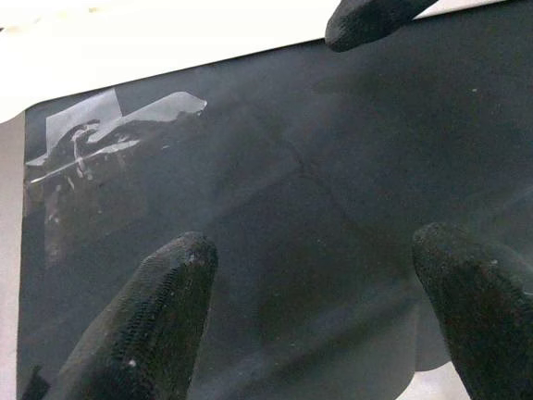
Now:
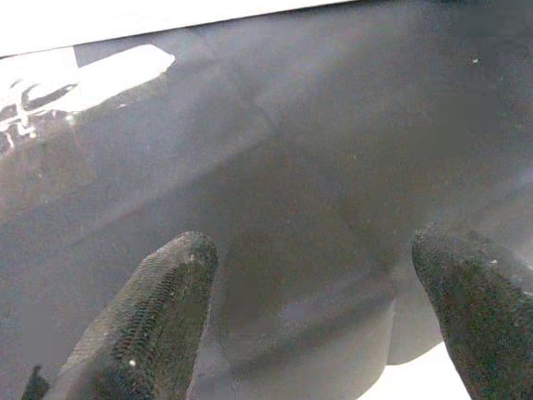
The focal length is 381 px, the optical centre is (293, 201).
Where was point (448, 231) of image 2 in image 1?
on the gripper
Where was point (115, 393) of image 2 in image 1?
on the gripper
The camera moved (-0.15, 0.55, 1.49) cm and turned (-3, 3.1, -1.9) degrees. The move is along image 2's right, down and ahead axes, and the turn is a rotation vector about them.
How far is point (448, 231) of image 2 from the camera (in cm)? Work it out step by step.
Same point in image 1: it moves with the camera, so can't triangulate
Estimated depth ~ 9.1 cm
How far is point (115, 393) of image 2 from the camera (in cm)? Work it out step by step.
Same point in image 1: it moves with the camera, so can't triangulate
Estimated depth ~ 5.7 cm
